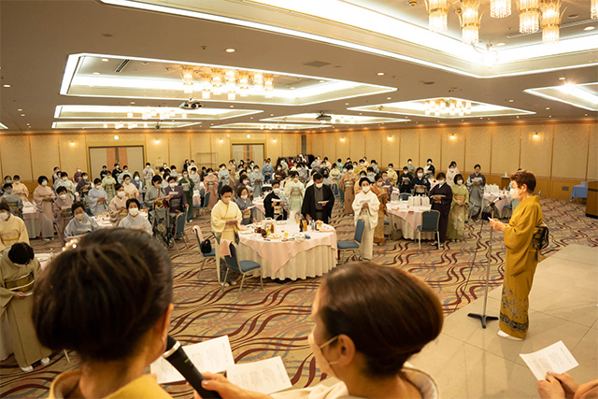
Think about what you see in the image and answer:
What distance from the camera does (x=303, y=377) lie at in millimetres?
3979

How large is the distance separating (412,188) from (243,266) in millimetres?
8701

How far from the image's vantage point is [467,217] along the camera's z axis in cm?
1070

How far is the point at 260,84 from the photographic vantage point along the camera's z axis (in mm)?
8266

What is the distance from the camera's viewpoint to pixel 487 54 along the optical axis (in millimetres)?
6793

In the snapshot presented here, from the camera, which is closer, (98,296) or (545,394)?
(98,296)

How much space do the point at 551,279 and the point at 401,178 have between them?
22.9 feet

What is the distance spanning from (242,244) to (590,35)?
22.7 feet

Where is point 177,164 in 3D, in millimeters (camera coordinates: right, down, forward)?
(-7579, -2165, 23656)

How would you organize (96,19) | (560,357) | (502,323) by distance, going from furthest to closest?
1. (502,323)
2. (96,19)
3. (560,357)

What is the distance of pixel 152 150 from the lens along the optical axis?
22.6 metres

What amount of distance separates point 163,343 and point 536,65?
314 inches

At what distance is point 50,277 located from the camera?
713 millimetres

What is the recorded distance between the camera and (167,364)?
1778 mm

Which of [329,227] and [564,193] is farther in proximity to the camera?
[564,193]

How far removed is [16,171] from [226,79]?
17016 mm

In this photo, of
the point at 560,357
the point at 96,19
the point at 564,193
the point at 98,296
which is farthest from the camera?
the point at 564,193

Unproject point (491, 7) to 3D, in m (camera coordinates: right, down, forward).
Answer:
(1.76, -1.76, 3.45)

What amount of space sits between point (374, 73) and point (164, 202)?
19.5 feet

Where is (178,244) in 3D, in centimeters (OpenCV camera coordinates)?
(-313, 117, 984)

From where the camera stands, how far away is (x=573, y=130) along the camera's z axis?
17.0 m

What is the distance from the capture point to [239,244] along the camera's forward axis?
6816 mm

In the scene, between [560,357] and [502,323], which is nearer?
[560,357]
